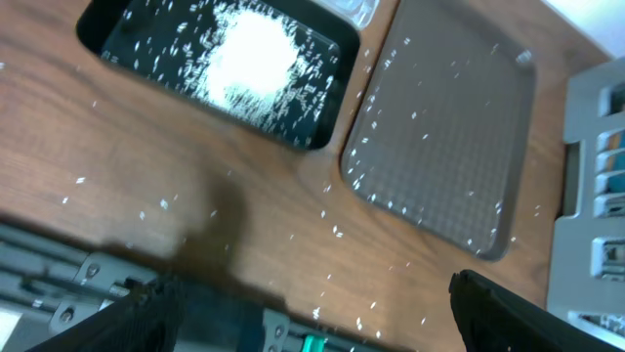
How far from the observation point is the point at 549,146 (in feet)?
1.879

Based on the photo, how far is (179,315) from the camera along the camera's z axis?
102 mm

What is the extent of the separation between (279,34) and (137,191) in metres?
0.254

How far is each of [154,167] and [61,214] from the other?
0.299 ft

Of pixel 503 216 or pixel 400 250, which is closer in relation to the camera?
pixel 400 250

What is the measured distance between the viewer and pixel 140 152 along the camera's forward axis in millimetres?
327

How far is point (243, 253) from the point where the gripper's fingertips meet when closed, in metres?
0.268

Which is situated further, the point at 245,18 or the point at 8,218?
the point at 245,18

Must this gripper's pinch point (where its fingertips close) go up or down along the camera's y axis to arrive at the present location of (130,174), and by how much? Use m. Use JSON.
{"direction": "up", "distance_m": 0.036}

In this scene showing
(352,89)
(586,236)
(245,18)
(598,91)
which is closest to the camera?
(245,18)

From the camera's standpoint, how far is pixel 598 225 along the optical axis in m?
0.487

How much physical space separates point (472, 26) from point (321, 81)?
12.92 inches

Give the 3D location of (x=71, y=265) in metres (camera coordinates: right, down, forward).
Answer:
(-0.211, 0.077, 0.272)

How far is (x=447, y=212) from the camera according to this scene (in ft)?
1.496

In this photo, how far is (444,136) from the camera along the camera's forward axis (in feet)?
1.572

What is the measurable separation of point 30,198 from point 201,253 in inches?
6.32

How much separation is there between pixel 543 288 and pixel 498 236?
123mm

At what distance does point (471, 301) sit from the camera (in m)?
0.082

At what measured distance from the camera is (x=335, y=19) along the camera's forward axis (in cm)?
43.1

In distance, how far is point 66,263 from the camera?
0.272m

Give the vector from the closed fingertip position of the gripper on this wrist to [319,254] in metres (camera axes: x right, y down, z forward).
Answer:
(0.007, 0.059, 0.283)

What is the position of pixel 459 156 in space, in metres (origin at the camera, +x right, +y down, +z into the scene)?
(0.220, -0.030, 0.483)

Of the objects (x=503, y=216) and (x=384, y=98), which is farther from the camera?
(x=503, y=216)

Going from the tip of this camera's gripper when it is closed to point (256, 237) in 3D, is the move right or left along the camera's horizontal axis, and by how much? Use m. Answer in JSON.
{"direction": "left", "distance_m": 0.065}

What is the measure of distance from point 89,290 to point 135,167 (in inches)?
4.78

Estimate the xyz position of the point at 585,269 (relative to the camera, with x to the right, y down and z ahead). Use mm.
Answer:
(412, 141, 478)

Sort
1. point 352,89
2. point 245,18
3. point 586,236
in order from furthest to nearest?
point 586,236
point 352,89
point 245,18
